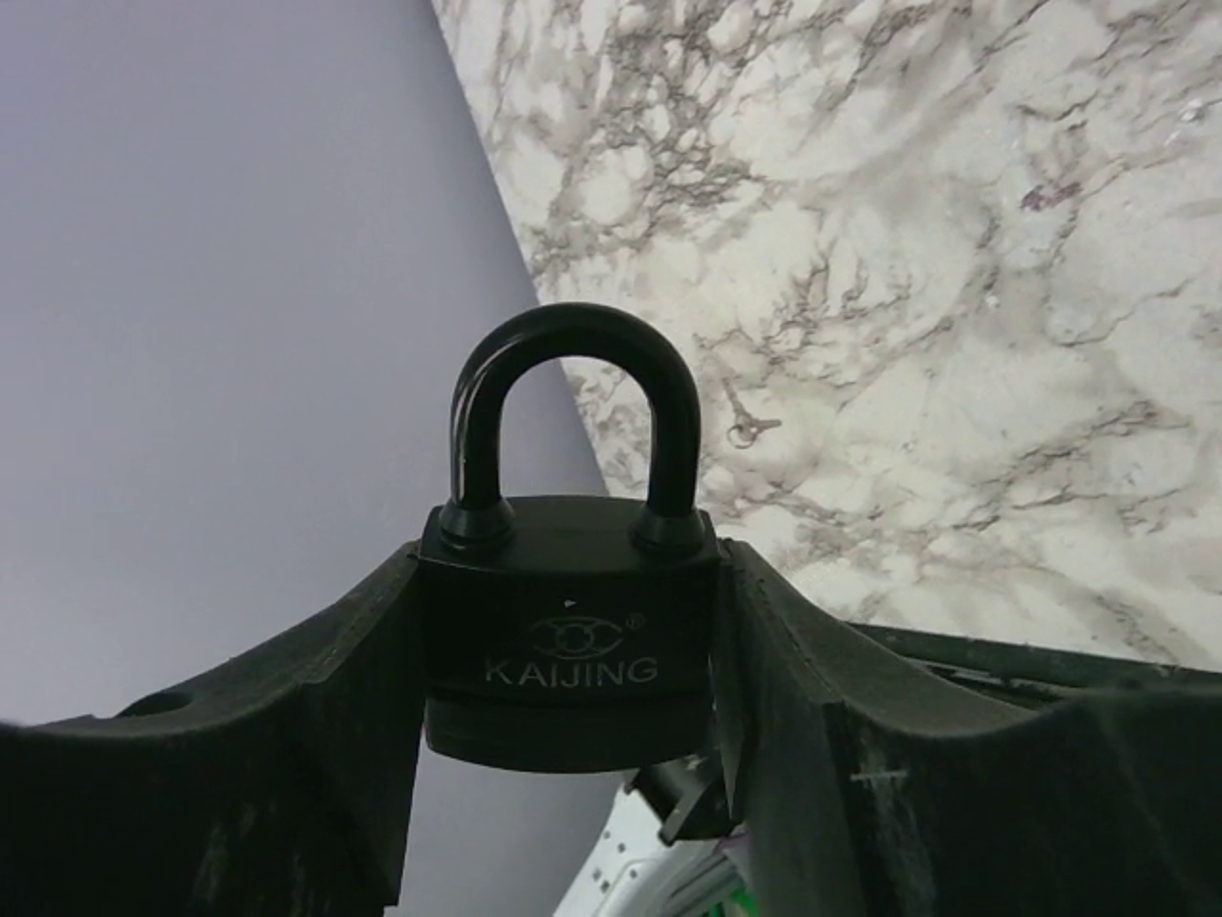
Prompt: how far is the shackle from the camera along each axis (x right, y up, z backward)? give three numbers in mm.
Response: (-8, 20, -114)

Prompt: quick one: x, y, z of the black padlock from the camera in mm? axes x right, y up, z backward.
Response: (-8, -23, -124)

